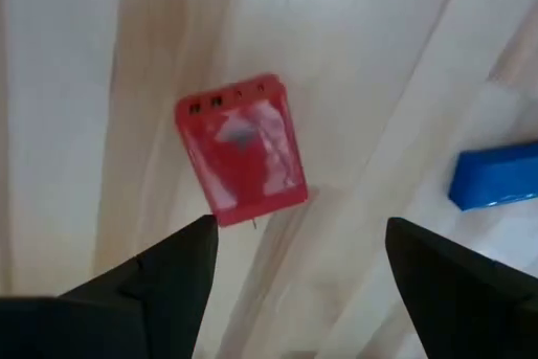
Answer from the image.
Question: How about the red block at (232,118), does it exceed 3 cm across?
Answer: yes

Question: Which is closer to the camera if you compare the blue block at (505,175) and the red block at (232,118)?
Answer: the red block

